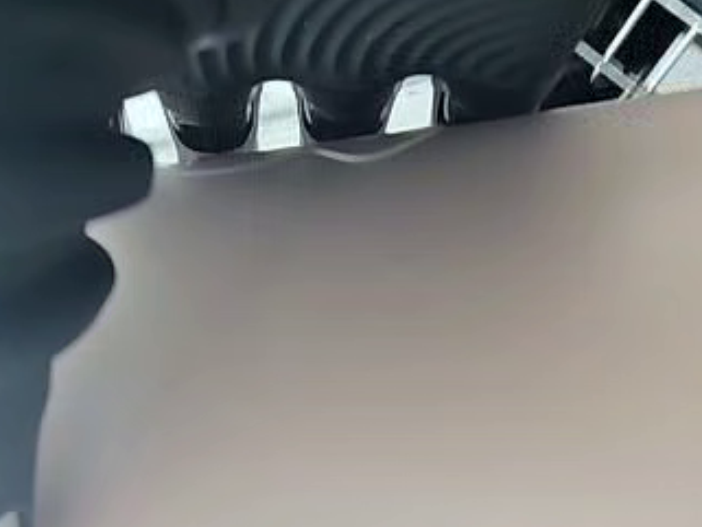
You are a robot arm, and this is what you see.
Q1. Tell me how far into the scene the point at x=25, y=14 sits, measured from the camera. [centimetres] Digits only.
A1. 4.7

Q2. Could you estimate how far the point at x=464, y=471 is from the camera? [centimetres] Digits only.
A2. 7.2

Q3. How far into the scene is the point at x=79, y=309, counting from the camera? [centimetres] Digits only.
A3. 5.8

